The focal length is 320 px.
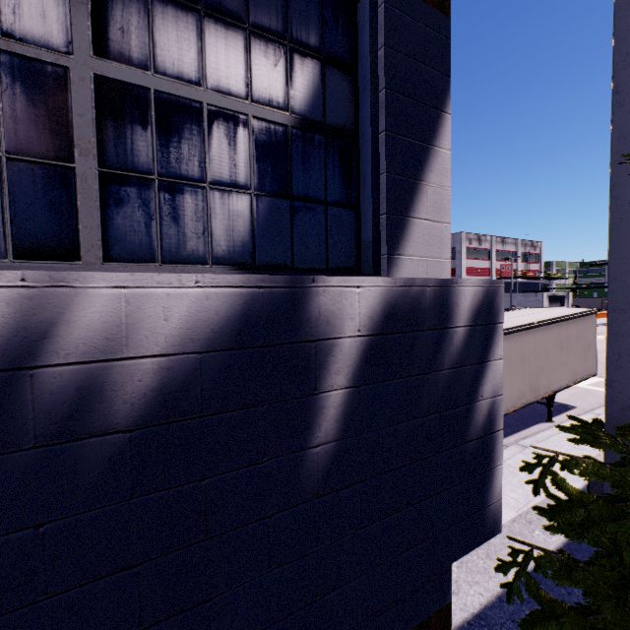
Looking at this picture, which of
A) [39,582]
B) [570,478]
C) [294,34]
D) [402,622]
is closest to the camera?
[39,582]

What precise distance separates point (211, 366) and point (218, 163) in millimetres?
877

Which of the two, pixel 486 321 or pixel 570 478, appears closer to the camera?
pixel 486 321

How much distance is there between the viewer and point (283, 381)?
3.82 ft

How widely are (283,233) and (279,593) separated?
147 cm

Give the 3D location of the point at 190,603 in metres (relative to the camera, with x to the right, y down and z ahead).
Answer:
(-0.41, 0.94, 1.03)

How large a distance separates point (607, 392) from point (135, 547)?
2.92 m

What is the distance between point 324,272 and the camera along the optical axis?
5.31ft

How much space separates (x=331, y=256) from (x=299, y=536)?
4.08 feet

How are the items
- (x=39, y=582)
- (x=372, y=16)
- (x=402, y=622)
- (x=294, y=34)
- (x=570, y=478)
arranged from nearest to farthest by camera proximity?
(x=39, y=582) → (x=294, y=34) → (x=372, y=16) → (x=402, y=622) → (x=570, y=478)

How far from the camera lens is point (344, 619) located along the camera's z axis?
4.37 ft

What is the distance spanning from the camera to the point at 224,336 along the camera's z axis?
105 cm

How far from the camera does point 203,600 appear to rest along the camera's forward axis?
1.05 m

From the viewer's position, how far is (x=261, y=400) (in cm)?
112

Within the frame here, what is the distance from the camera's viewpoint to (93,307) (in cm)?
88

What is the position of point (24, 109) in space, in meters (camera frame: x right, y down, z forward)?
(-0.96, -0.68, 1.04)

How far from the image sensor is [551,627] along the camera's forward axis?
152cm

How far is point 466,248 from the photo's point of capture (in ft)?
169

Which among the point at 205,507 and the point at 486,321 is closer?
the point at 205,507

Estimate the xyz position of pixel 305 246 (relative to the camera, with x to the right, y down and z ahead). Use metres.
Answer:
(-0.05, -0.34, 1.56)

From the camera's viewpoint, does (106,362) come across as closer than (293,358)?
Yes

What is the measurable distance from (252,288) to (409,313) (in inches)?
29.5

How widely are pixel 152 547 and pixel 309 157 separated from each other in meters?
1.67
